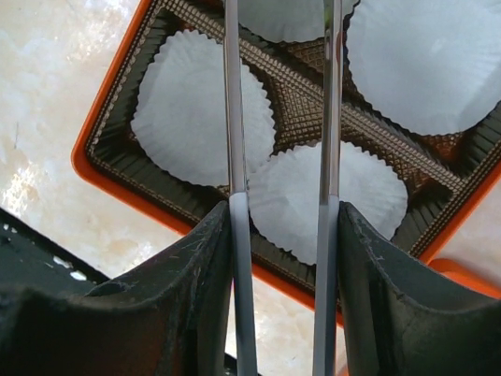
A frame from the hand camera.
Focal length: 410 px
Input: If the camera pans right, will the white paper cup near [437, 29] drift toward the middle of the frame?
Output: yes
Input: Which border of the frame, right or left, lies nearest the white paper cup?
Output: right
